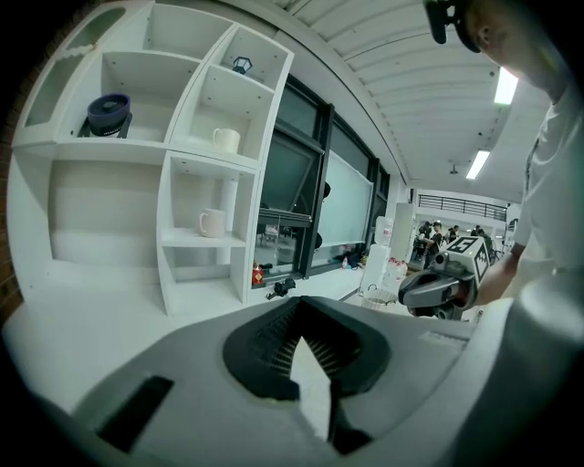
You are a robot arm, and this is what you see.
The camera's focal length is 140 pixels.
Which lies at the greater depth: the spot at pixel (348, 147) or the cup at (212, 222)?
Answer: spot at pixel (348, 147)
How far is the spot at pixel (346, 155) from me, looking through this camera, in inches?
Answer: 76.9
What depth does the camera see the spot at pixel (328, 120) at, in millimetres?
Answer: 1378
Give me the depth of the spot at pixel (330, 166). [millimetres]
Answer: 1691
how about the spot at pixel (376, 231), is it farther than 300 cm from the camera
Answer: nope
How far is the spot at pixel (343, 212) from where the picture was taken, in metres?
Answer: 2.062
